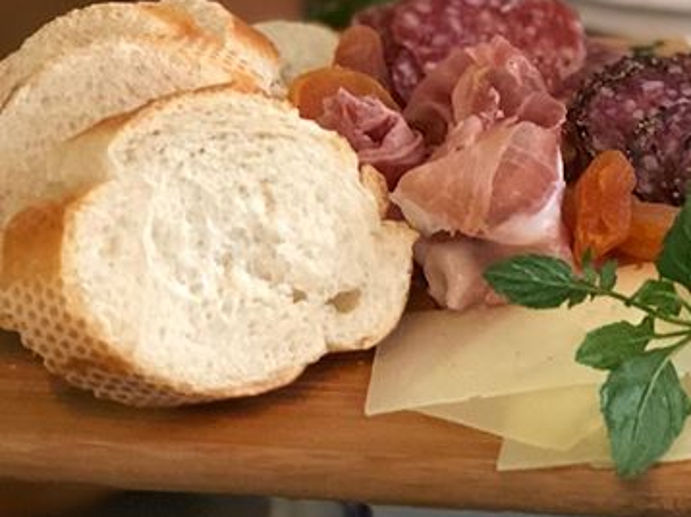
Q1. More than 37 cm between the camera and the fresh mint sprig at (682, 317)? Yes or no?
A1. yes

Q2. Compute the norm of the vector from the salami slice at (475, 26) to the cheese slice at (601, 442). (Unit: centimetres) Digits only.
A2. 14.8

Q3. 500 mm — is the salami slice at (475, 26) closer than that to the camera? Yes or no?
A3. no

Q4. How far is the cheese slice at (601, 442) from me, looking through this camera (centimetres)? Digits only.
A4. 53.6

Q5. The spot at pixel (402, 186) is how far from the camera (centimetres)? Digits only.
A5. 58.2

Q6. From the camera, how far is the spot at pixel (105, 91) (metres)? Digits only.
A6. 0.598

